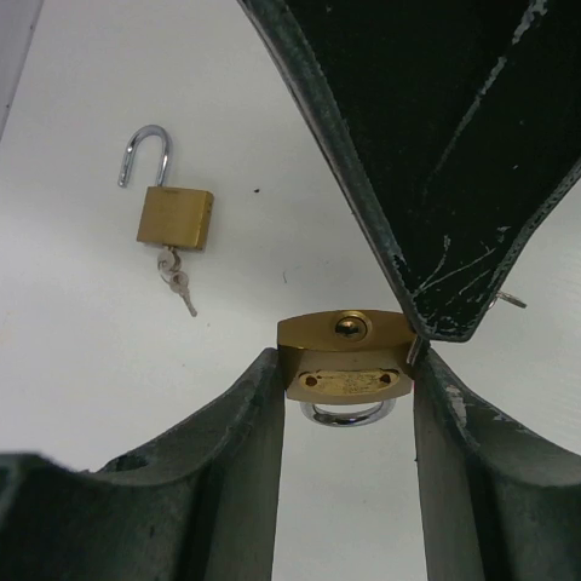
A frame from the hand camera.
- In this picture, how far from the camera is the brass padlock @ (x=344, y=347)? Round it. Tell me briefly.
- The depth of the brass padlock @ (x=344, y=347) is 13 cm.
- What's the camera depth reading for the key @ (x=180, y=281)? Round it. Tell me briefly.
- Measured from the camera, the key @ (x=180, y=281) is 45 cm away.
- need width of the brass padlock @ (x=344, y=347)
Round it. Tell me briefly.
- A grasp on the brass padlock @ (x=344, y=347) requires a jaw opening of about 3 cm.
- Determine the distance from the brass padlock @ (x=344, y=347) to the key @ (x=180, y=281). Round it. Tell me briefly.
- The distance from the brass padlock @ (x=344, y=347) to the key @ (x=180, y=281) is 36 cm.
